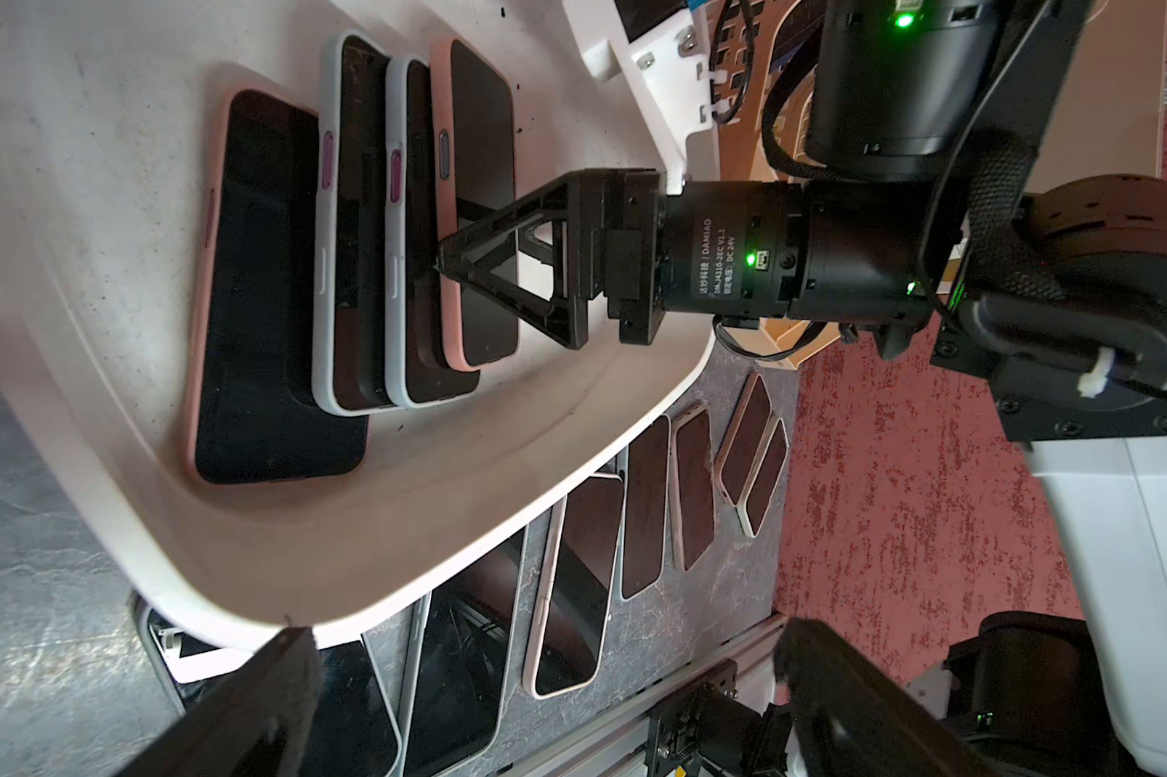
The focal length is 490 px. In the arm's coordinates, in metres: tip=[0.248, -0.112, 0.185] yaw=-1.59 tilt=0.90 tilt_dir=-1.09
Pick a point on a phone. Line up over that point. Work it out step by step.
Phone: pixel (259, 435)
Going straight down, the gripper lands at: (266, 476)
Offset right in the picture ≈ -0.001 m
Offset up in the picture ≈ 0.016 m
Picture right, in the arm's axes = (cos(yaw), sin(yaw)) = (cos(-1.59), sin(-1.59)) = (-0.019, -1.000)
Picture up, in the arm's axes = (-sin(yaw), cos(yaw)) = (1.000, -0.019)
Move = offset right × picture right + offset up × picture up = -0.001 × (-0.019, -1.000) + 0.016 × (1.000, -0.019) = (0.016, 0.001) m
Target = tip + move = (0.248, -0.112) + (0.016, 0.001) = (0.264, -0.111) m
Distance to move = √(0.016² + 0.001²) = 0.016 m
Already lined up (within 0.02 m)? 0.016 < 0.02, so yes
